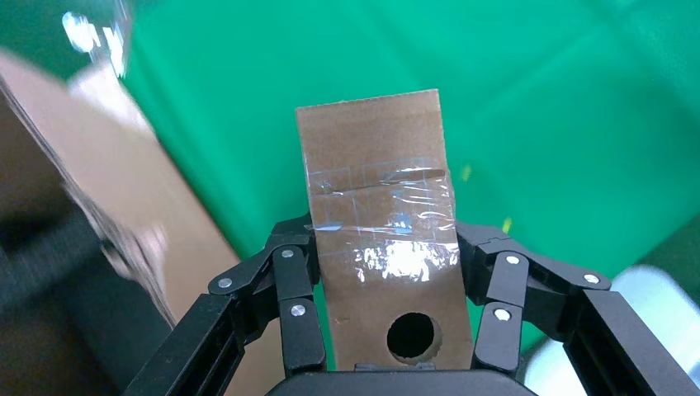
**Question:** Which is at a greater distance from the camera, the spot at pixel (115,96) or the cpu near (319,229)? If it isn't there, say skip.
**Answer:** skip

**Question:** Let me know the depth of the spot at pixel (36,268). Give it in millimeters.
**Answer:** 399mm

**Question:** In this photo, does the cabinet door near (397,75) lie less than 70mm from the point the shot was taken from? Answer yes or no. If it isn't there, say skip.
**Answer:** skip

